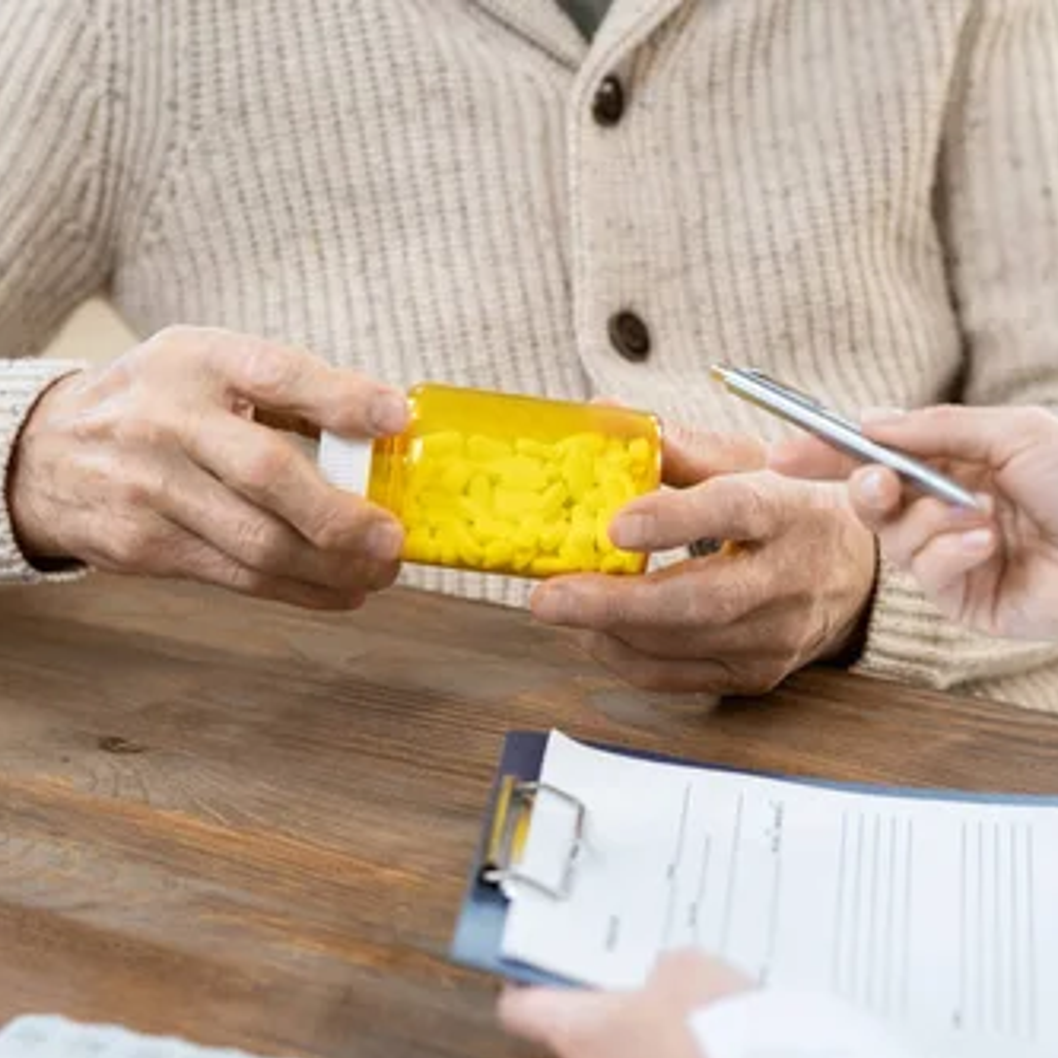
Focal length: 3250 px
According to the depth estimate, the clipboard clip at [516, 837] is one hundred five centimetres from the camera.
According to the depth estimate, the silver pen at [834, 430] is one hundred eleven centimetres from the camera.
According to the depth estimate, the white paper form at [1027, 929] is one hundred two centimetres from the camera.
